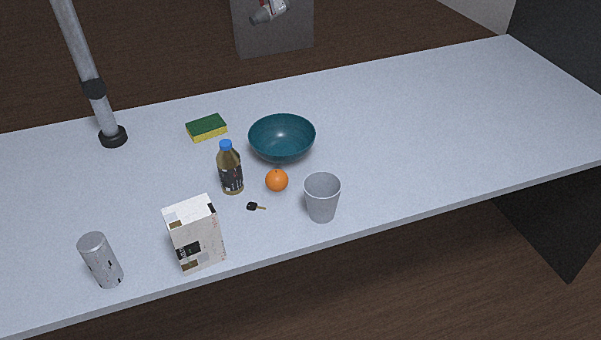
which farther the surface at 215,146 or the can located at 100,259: The surface at 215,146
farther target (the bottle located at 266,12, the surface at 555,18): The surface at 555,18
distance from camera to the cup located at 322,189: 3.5 ft
